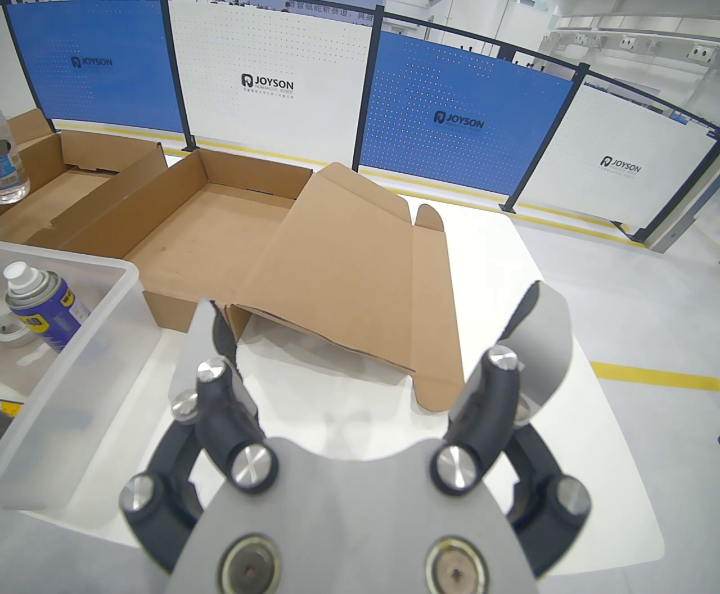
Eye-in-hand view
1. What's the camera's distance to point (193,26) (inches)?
Roughly 68.6 inches
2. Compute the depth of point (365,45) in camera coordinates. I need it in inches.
Roughly 69.9 inches
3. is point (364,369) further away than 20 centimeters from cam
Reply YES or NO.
YES
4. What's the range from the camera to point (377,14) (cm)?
Roughly 166.2 centimeters
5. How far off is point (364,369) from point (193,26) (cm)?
Roughly 268.5 centimeters
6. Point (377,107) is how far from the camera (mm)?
Roughly 2036 millimeters
